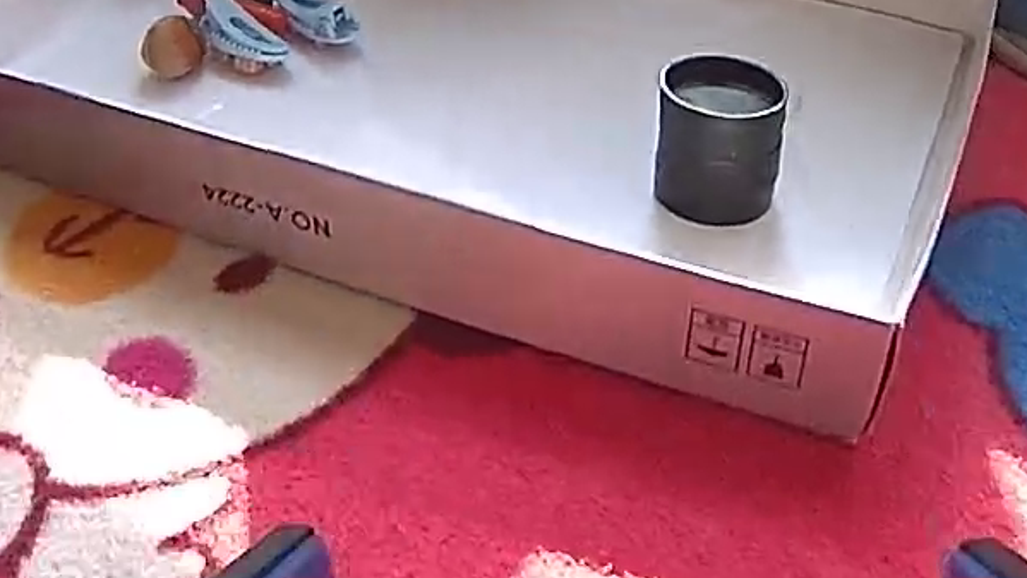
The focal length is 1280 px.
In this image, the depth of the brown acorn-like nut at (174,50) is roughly 14.5 inches.
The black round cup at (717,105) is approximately 1.2 inches in width.
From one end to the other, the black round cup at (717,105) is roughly 1.8 inches.
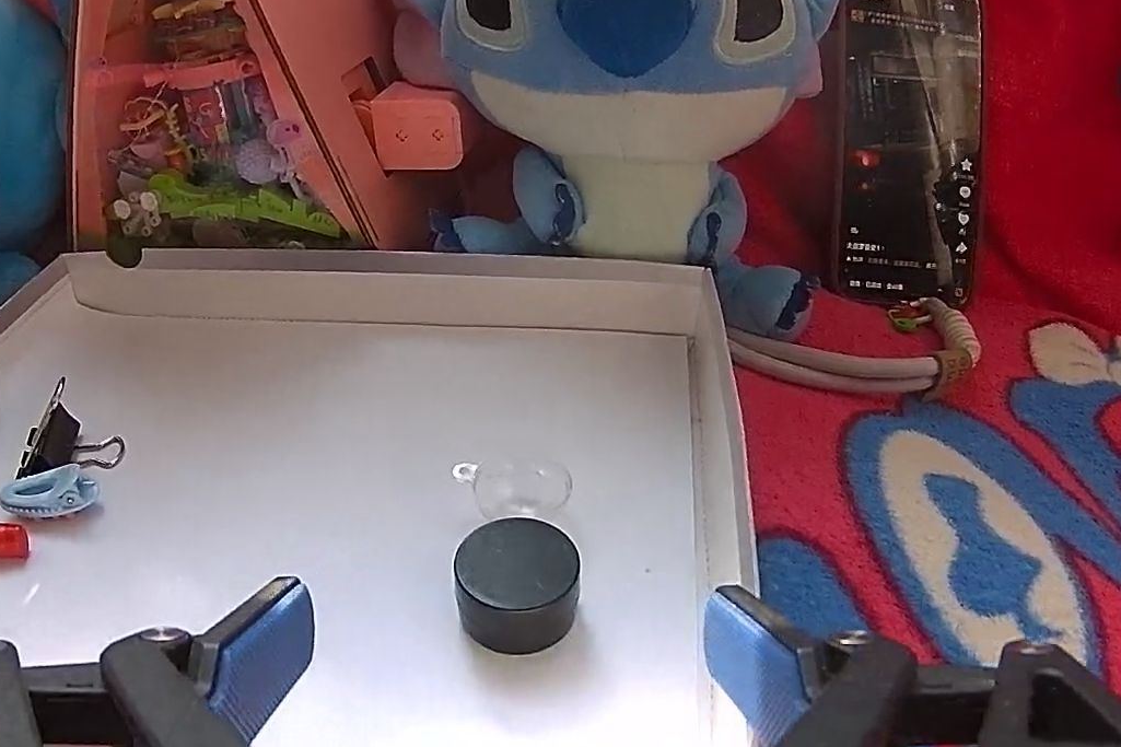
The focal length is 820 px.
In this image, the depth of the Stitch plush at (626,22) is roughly 10.1 inches.
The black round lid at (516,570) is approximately 1.2 inches in width.
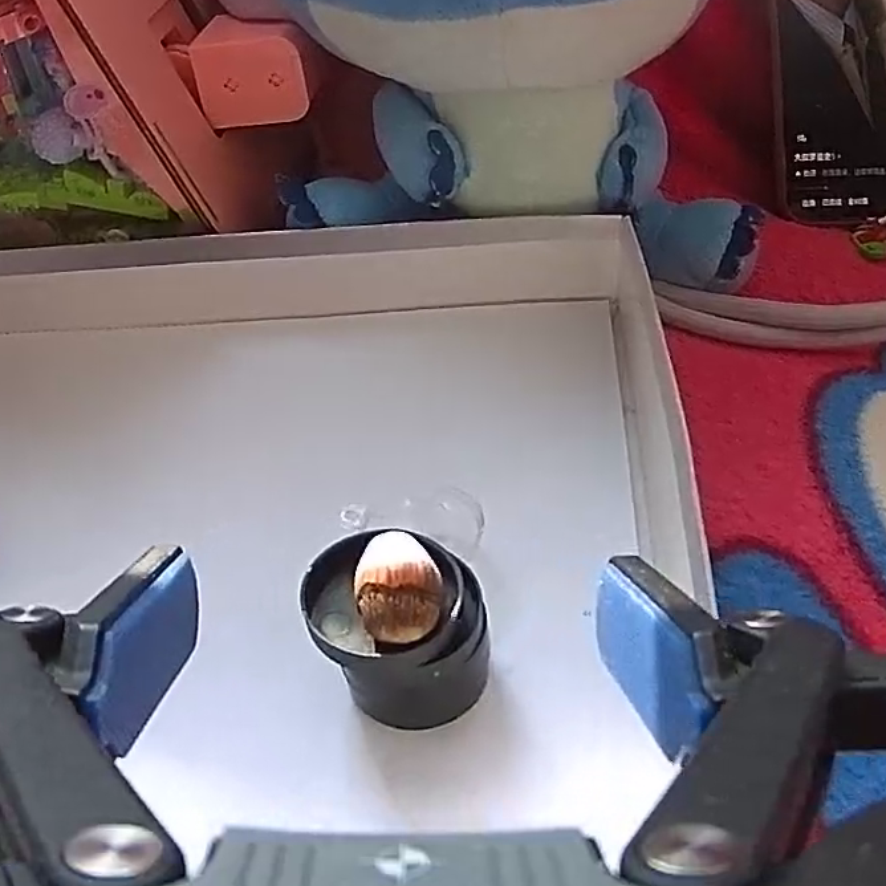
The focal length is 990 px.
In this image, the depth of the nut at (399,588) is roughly 7.4 inches.
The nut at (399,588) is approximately 0.7 inches in width.
